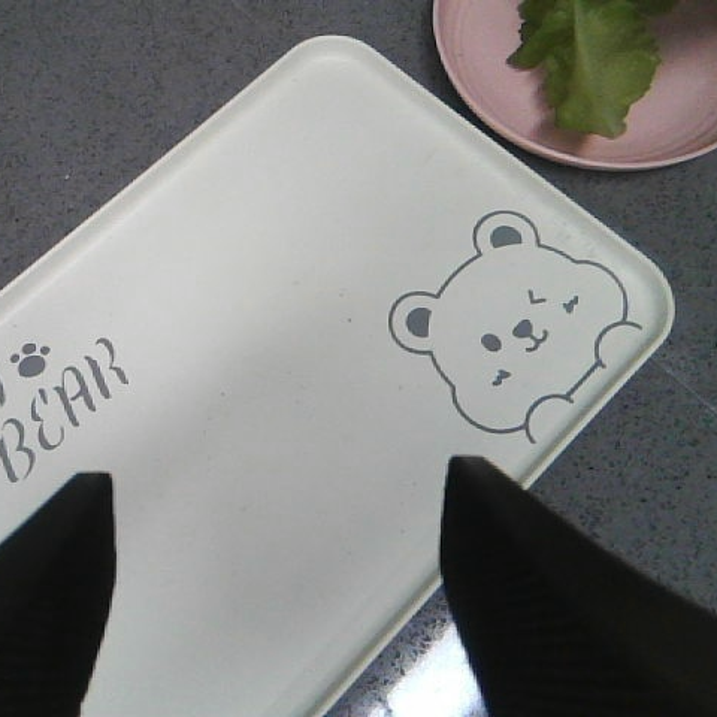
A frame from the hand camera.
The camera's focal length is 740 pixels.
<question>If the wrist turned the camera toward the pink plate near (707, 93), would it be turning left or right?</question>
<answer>right</answer>
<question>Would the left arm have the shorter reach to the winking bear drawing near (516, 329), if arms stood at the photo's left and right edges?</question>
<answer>no</answer>
